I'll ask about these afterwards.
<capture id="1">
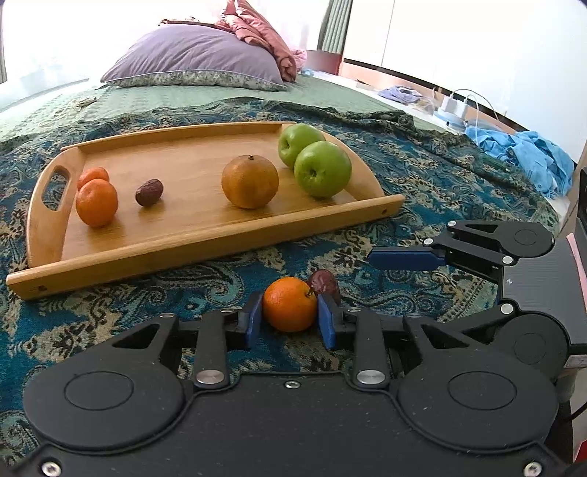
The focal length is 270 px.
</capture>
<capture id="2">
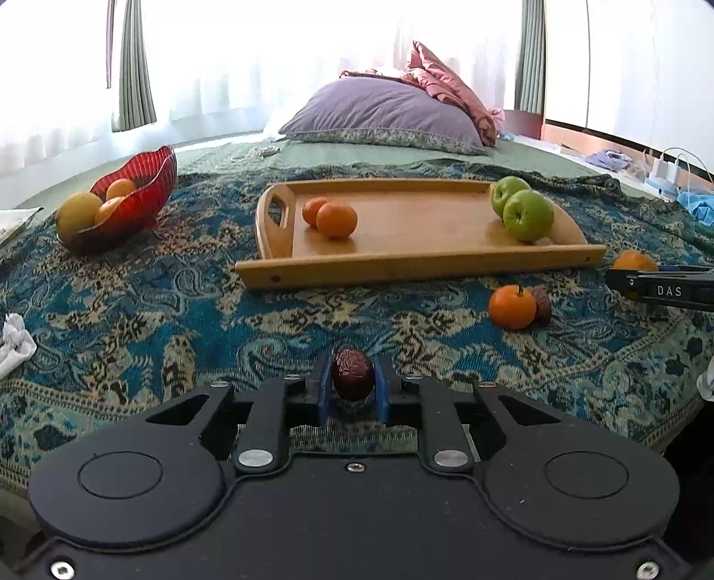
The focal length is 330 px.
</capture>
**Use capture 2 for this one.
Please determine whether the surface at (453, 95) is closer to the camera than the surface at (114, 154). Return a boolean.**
True

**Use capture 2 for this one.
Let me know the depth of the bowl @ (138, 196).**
12.8 in or so.

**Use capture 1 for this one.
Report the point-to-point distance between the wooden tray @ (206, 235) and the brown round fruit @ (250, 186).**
It comes to 2.4 in.

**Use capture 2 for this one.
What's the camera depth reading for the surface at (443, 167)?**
Looks like 26.7 in.

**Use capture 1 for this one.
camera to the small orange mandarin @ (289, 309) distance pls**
It's 5.5 in away.

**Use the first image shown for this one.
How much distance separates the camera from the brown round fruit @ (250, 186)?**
8.8 in or so.

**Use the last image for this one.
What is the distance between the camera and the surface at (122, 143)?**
Somewhere near 53.7 in.

